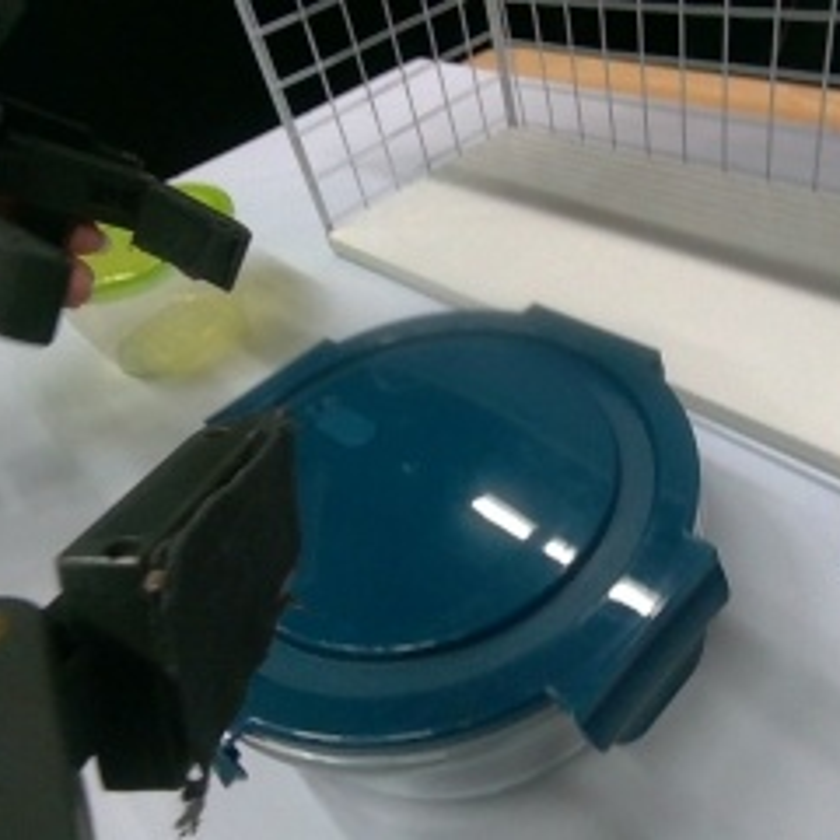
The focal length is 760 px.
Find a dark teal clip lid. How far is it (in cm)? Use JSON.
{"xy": [474, 526], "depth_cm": 18.5}
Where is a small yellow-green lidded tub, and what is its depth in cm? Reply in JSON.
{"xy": [155, 295], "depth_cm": 34.7}
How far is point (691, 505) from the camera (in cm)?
17.9
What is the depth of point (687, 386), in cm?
28.8
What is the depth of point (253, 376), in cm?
37.1
